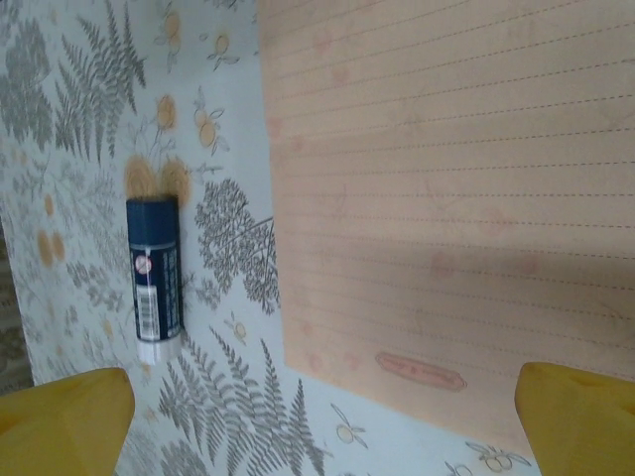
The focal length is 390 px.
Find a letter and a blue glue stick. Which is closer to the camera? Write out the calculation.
Letter: at (456, 199), depth ~ 12.2 cm
Blue glue stick: at (156, 268), depth ~ 21.3 cm
Compare the depths: 12.2 < 21.3
Closer: letter
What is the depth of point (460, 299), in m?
0.127
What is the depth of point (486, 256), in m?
0.120
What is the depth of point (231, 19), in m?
0.171
